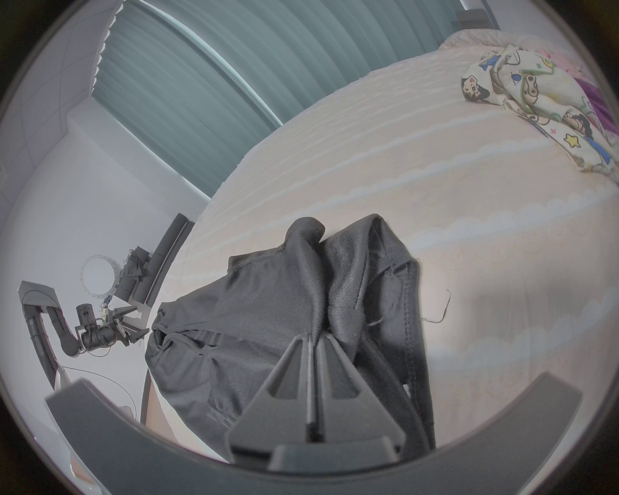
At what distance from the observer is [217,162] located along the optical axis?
5.396 feet

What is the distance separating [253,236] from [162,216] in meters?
2.343

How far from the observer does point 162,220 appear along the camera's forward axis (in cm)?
172.0

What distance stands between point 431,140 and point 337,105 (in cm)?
50.8

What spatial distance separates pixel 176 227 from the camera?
1761mm

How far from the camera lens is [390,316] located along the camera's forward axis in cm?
8.8

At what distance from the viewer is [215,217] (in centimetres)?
56.2

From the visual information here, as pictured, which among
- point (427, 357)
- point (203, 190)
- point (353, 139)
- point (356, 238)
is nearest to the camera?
point (427, 357)

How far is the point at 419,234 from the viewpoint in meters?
0.109

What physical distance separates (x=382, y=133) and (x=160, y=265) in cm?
226.2

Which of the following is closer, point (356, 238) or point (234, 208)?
point (356, 238)

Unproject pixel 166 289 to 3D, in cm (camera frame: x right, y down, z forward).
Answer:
(-58.0, 17.0, 54.0)

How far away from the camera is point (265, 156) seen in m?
0.627

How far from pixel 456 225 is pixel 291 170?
31.0 cm

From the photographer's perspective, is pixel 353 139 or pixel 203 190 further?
pixel 203 190

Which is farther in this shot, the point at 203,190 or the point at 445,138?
the point at 203,190

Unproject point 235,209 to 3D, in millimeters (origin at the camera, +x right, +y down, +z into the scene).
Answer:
(-202, -104, 430)

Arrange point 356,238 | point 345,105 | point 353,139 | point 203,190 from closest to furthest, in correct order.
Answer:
point 356,238
point 353,139
point 345,105
point 203,190

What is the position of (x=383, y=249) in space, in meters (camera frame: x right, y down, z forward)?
(0.052, 0.002, 0.111)

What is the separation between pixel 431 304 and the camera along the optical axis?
83mm

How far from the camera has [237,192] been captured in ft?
1.782

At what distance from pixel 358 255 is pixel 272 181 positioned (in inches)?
12.68

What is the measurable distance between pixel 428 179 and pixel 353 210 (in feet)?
0.255
